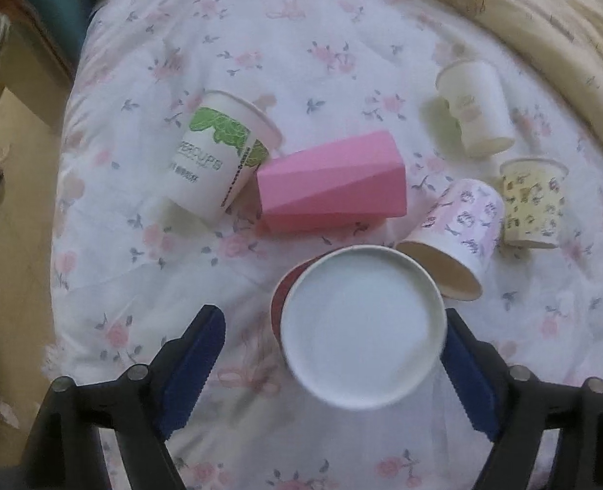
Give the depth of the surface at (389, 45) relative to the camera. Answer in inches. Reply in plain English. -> The camera is 11.1 in from the surface at (389, 45).
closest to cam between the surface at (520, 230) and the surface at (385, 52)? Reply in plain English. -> That would be the surface at (520, 230).
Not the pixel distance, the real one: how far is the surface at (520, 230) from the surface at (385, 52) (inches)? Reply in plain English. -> Approximately 9.4 in.
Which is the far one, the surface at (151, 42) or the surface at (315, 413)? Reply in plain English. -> Farther: the surface at (151, 42)
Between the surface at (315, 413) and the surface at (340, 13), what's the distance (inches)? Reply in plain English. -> Around 16.6 in, point to point.
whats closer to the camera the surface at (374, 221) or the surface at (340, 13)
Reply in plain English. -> The surface at (374, 221) is closest.
